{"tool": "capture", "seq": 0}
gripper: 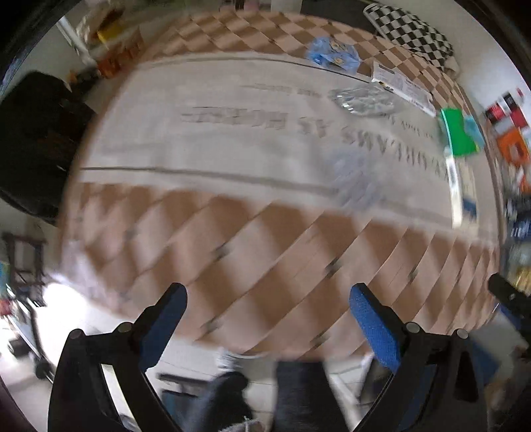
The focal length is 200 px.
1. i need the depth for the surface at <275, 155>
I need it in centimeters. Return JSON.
{"estimate_cm": 21.8}
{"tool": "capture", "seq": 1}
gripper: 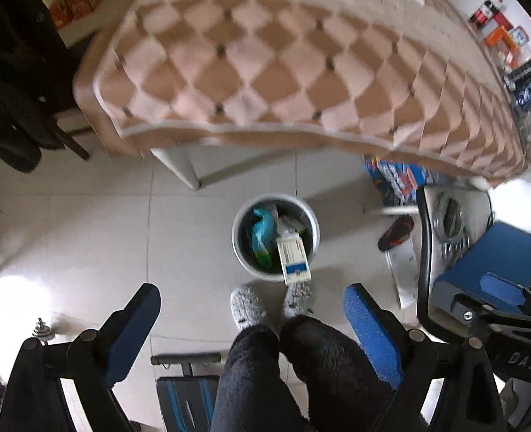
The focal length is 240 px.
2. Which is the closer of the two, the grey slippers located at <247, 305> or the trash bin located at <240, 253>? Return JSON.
{"estimate": "trash bin"}
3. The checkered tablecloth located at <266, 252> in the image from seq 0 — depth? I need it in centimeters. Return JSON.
{"estimate_cm": 20.0}
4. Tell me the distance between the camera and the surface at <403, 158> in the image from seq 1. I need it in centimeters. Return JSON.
{"estimate_cm": 35.8}
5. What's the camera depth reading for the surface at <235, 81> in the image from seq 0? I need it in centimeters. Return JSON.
{"estimate_cm": 23.8}
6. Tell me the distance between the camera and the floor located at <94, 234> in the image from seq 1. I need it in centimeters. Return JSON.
{"estimate_cm": 82.5}
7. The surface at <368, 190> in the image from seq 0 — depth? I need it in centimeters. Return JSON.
{"estimate_cm": 21.3}
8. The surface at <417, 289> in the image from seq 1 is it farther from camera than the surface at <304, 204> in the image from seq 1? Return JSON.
{"estimate": true}
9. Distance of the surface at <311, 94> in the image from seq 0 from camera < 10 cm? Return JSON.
{"estimate": false}
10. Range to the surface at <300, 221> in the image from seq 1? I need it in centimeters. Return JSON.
{"estimate_cm": 73.6}
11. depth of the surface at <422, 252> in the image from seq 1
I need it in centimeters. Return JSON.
{"estimate_cm": 57.2}
